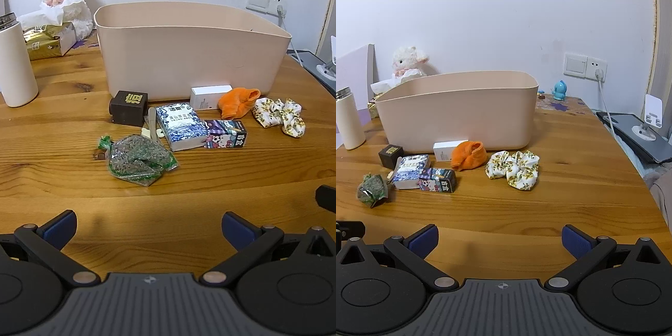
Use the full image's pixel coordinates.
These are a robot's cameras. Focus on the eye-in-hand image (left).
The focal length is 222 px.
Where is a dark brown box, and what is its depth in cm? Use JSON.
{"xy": [129, 108], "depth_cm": 25.2}
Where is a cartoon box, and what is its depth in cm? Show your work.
Position in the image: (225, 138)
Endpoints: (224, 120), (224, 148)
Apparent size = 148 - 120 = 28 px
True size ~ 3.3 cm
Depth = focal length * true size / apparent size = 222 * 3.3 / 28 = 26.2 cm
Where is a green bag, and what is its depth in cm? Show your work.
Position in the image: (137, 160)
Endpoints: (130, 181), (144, 136)
Apparent size = sqrt((144 - 130)**2 + (181 - 136)**2) = 47 px
True size ~ 4.6 cm
Depth = focal length * true size / apparent size = 222 * 4.6 / 47 = 21.7 cm
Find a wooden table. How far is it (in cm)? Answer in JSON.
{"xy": [30, 174], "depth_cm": 22.1}
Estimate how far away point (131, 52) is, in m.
0.228
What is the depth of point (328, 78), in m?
0.500
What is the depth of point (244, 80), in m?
0.281
